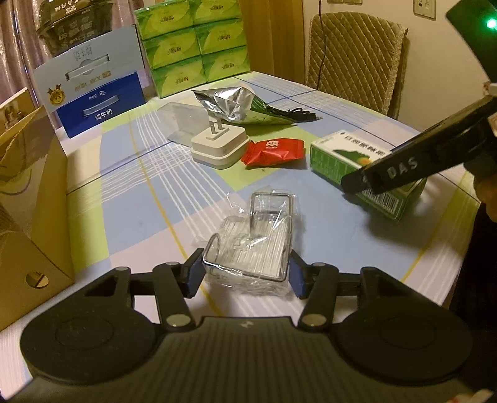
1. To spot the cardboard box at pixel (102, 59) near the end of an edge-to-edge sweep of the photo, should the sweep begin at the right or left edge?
Right
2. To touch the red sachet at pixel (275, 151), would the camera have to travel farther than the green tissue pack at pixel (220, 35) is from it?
No
